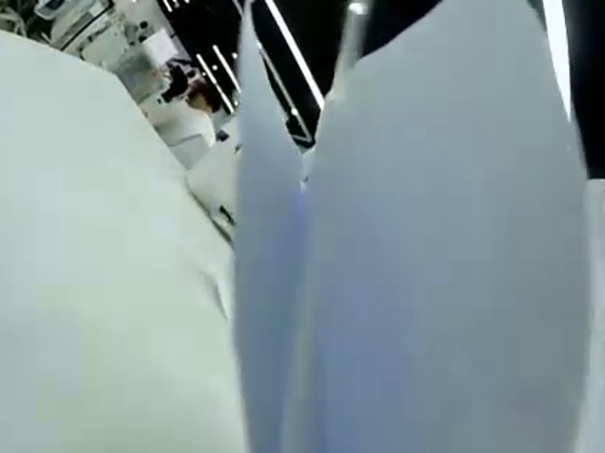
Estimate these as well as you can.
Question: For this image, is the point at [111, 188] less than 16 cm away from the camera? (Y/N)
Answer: N

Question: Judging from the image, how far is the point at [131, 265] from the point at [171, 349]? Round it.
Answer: about 0.07 m

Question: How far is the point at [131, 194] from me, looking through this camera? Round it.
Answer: about 0.29 m

